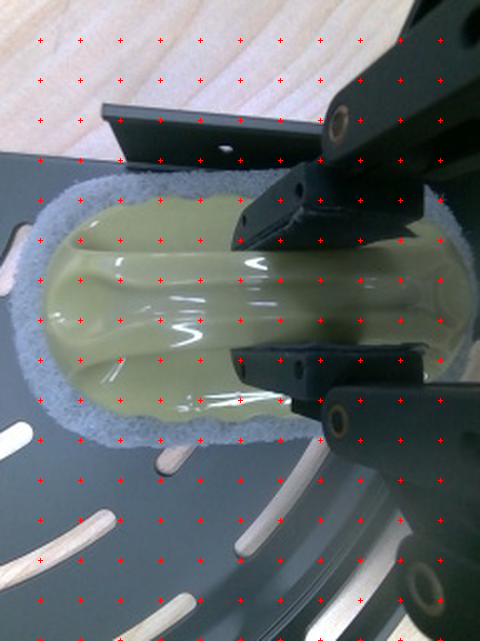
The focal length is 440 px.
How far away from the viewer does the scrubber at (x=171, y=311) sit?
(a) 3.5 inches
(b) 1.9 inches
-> (a)
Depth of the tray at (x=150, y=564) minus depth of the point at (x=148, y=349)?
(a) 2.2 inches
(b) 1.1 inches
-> (a)
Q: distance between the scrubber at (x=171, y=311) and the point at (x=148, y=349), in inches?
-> 0.4 inches
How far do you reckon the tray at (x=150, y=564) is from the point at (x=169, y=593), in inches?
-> 0.5 inches
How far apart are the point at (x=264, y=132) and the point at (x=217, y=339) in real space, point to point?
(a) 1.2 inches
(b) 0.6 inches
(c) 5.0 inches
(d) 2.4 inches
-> (d)
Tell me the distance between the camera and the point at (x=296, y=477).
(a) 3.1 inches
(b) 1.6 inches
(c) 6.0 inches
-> (c)
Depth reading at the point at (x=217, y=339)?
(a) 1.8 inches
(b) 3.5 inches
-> (b)
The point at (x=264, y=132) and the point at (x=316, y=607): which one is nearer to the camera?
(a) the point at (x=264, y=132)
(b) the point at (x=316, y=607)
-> (a)
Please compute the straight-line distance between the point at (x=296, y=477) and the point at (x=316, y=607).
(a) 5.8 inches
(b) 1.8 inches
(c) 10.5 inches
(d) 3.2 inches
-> (b)
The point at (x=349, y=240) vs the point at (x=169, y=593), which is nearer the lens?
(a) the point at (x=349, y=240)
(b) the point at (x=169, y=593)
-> (a)
